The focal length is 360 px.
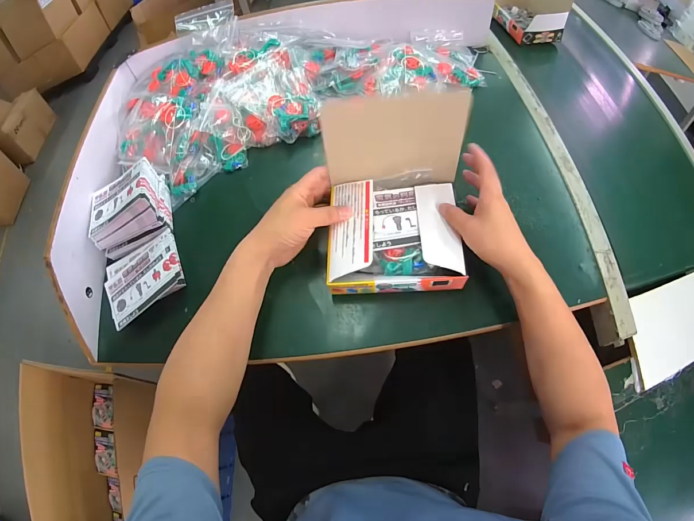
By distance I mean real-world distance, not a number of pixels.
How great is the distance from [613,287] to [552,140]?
277 mm

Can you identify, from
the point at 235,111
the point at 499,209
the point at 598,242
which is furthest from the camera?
the point at 235,111

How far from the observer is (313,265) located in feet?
1.609

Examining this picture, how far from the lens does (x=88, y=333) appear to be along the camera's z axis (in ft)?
1.435

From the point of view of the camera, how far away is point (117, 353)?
18.35 inches

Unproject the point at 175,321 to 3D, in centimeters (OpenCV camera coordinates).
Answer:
(-26.6, 9.7, 49.9)

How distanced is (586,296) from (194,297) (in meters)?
0.579

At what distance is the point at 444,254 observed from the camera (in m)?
0.413

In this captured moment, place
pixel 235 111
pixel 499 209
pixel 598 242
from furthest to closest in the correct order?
1. pixel 235 111
2. pixel 598 242
3. pixel 499 209

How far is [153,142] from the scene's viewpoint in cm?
53.2

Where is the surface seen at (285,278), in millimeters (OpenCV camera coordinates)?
(-86, 26, 491)

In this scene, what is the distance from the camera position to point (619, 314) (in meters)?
0.400

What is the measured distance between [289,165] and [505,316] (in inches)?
16.22

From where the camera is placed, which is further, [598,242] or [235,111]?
[235,111]

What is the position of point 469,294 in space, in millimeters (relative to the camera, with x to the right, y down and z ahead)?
(159, 46, 443)

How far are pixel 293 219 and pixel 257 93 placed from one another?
29.3cm

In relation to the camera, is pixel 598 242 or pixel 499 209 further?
pixel 598 242

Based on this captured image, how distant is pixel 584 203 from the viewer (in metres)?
0.470

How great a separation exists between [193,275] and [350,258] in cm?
25.5

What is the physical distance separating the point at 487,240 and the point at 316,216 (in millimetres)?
201

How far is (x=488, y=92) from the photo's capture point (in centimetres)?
59.4

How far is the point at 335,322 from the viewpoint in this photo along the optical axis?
0.446m
